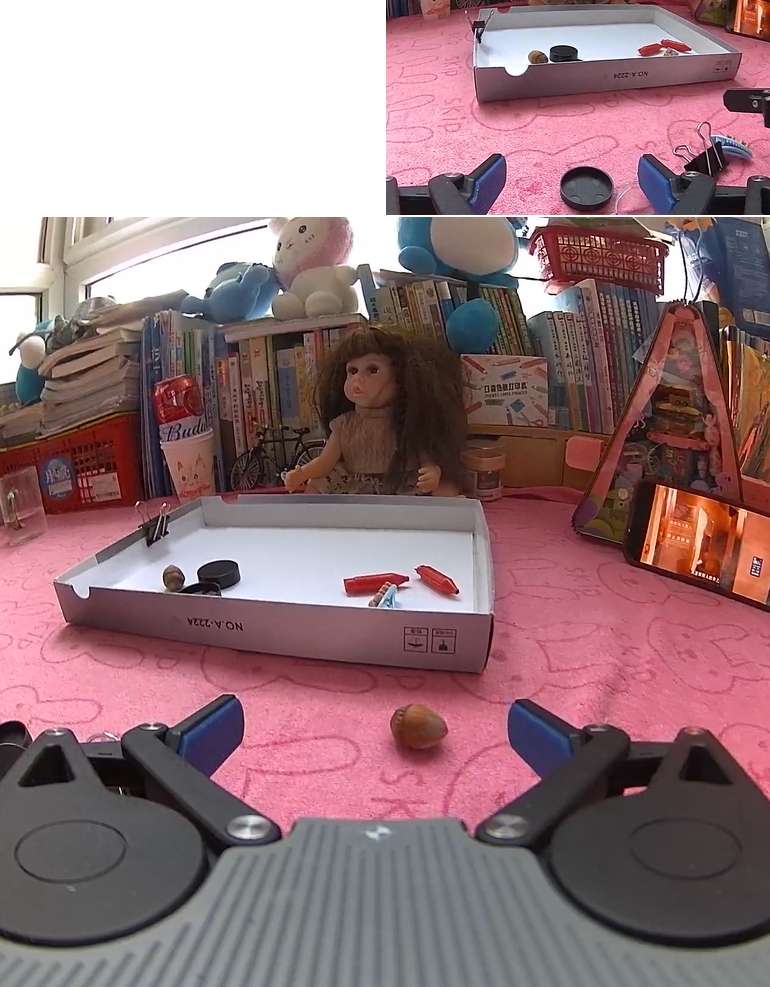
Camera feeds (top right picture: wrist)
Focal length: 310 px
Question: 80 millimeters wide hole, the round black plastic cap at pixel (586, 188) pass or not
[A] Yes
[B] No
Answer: [A] Yes

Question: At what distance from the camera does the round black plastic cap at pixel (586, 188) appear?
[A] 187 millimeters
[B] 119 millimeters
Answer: [A] 187 millimeters

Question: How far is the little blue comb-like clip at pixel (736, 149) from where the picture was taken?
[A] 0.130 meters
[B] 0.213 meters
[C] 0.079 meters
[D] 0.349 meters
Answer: [B] 0.213 meters

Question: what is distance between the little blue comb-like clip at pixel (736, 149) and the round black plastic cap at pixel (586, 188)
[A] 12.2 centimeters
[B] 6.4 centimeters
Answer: [A] 12.2 centimeters

